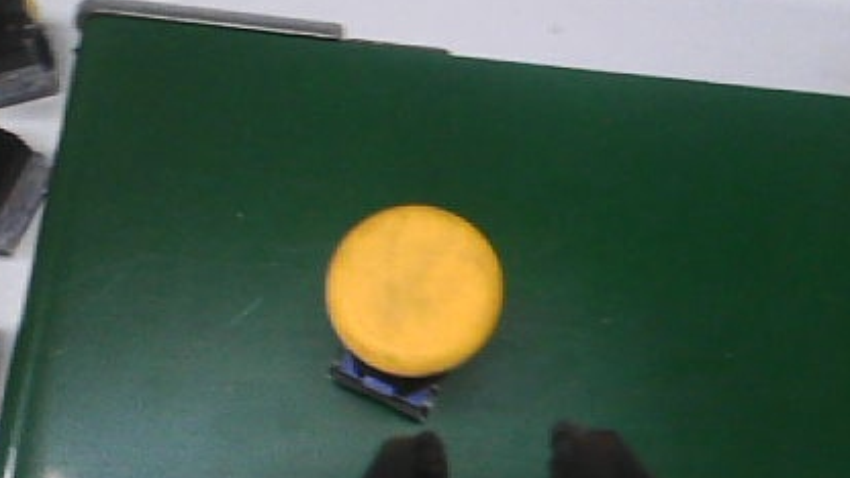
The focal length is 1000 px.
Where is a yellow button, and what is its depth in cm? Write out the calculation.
Pixel: (413, 284)
Endpoints: (325, 291), (501, 291)
Span in pixels = 501 - 325 = 176 px
Real span ≈ 4.2 cm
Distance = focal length * real span / span in pixels = 1000 * 4.2 / 176 = 23.9 cm
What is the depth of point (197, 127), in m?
0.294
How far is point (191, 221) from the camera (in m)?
0.287
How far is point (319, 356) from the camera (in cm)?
28.2
